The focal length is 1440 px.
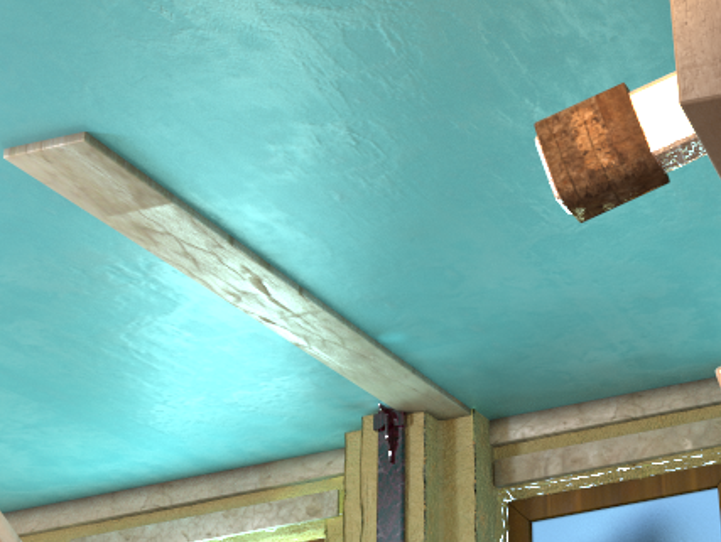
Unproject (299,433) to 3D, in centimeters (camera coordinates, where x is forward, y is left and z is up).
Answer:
(971, 31, -102)

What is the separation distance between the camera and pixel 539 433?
30.9 feet

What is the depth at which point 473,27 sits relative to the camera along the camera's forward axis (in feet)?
18.1

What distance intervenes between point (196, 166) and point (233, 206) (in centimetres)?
39

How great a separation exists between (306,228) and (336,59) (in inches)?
57.1

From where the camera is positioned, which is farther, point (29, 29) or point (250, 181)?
point (250, 181)

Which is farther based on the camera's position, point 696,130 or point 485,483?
point 485,483

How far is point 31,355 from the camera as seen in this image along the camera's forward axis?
8429mm

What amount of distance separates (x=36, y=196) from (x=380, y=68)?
1.74 metres

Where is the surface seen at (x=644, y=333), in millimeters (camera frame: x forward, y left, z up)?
(8309, -1596, -371)

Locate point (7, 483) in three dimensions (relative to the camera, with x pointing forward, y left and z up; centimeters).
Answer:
(1042, 206, -134)

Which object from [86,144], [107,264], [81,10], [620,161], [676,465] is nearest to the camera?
[620,161]

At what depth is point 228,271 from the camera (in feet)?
24.3

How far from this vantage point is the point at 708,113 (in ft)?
6.49

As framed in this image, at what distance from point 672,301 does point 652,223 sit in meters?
1.01

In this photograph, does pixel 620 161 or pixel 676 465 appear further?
pixel 676 465

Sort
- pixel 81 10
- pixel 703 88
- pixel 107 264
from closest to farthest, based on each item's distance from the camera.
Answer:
1. pixel 703 88
2. pixel 81 10
3. pixel 107 264

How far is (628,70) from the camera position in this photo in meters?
5.75

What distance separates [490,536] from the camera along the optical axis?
9.34 metres

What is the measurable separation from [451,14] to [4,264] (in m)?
2.83

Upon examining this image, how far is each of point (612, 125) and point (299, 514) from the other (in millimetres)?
7808

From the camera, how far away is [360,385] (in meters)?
8.86

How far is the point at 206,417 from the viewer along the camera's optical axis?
940 centimetres
